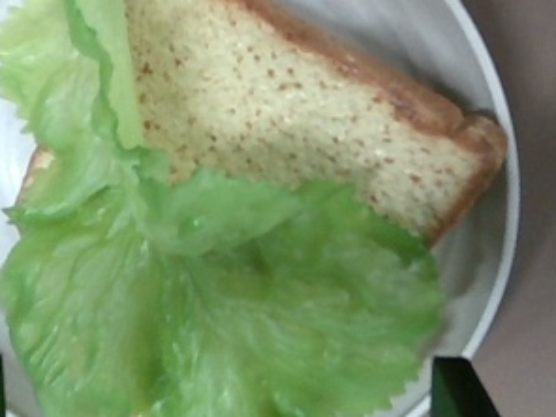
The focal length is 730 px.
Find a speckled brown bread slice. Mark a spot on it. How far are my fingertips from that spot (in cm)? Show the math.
Where the fingertips would meet: at (225, 373), depth ≈ 16.4 cm
Speckled brown bread slice: at (295, 106), depth ≈ 19.0 cm
Ahead = object depth - fingertip depth = 19.0 - 16.4 = 2.6 cm
Right of the fingertips ≈ 1.7 cm
Down from the fingertips ≈ -6.0 cm
Total distance = √(ahead² + right² + down²) = √(2.6² + 1.7² + (-6.0)²) = 6.8 cm
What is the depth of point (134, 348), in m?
0.200
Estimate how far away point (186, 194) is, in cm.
18.8
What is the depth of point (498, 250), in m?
0.197
